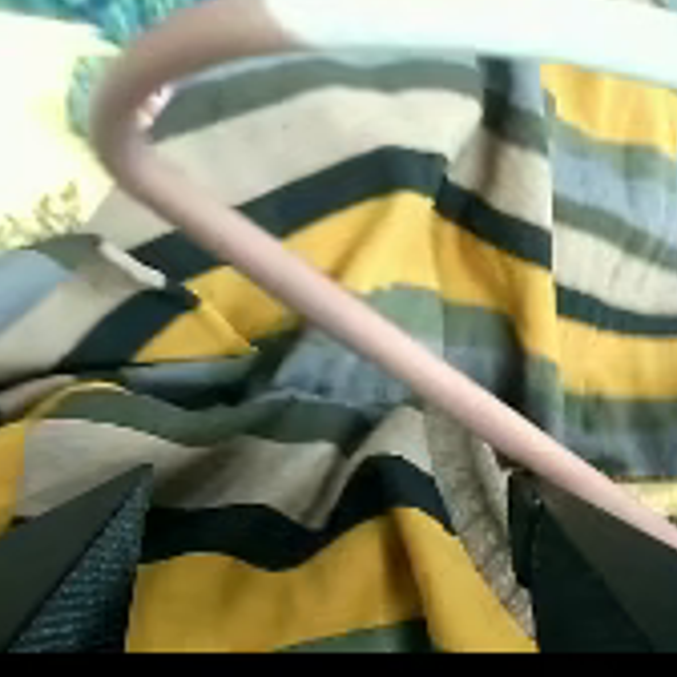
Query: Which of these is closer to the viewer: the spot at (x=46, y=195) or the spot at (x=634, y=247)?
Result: the spot at (x=46, y=195)
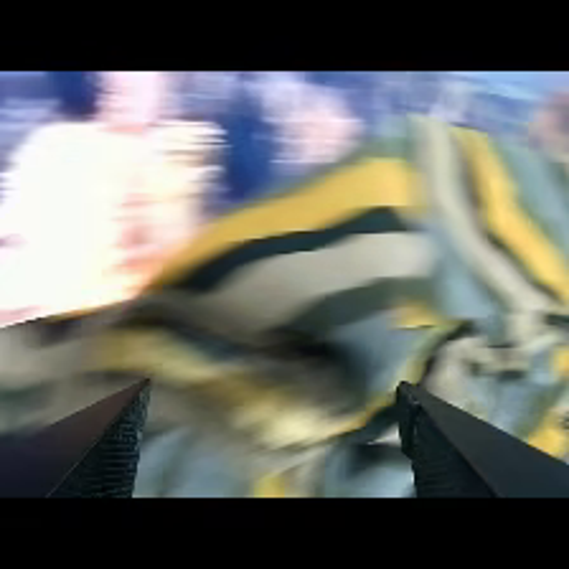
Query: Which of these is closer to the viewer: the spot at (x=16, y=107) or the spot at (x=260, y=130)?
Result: the spot at (x=16, y=107)
